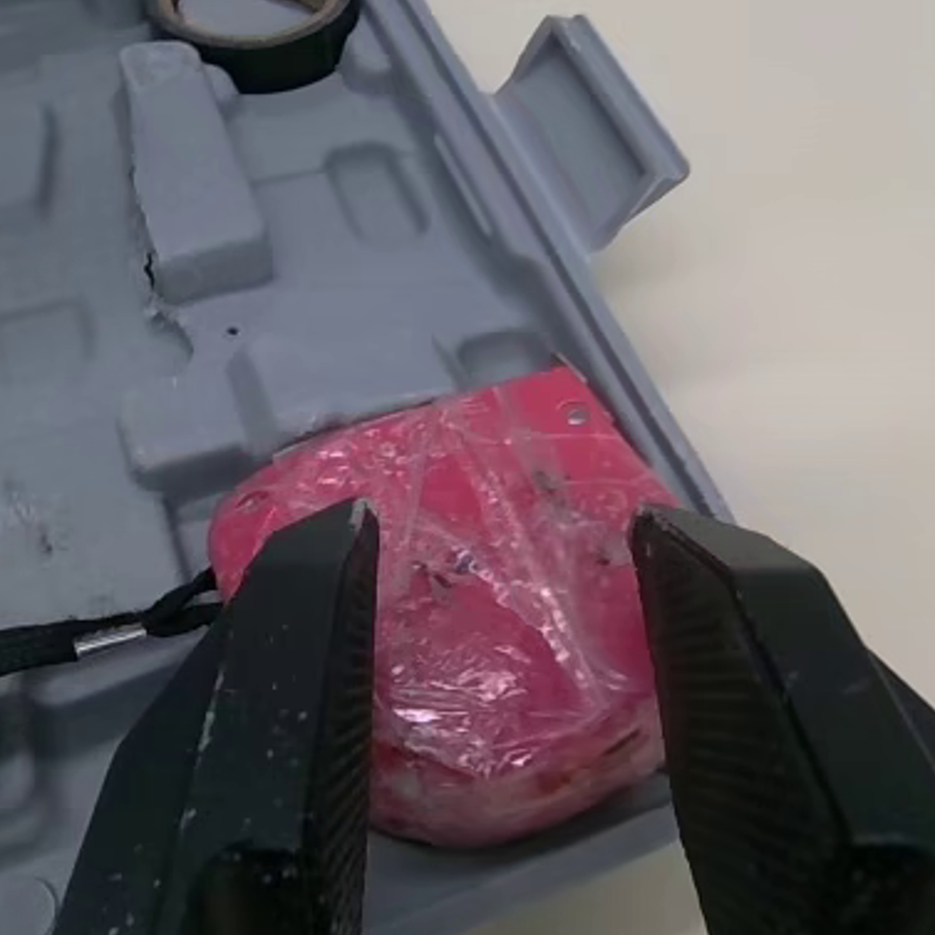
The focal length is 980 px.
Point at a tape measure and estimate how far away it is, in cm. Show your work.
Pixel: (494, 603)
Endpoints: (367, 423), (611, 794)
Size in the image = √((611 − 367)² + (794 − 423)²) = 444 px
True size ≈ 5.7 cm
Distance = focal length × true size / size in the image = 980 × 5.7 / 444 = 12.6 cm
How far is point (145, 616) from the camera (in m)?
0.130
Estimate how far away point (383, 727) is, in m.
0.108
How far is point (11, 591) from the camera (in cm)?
13.3
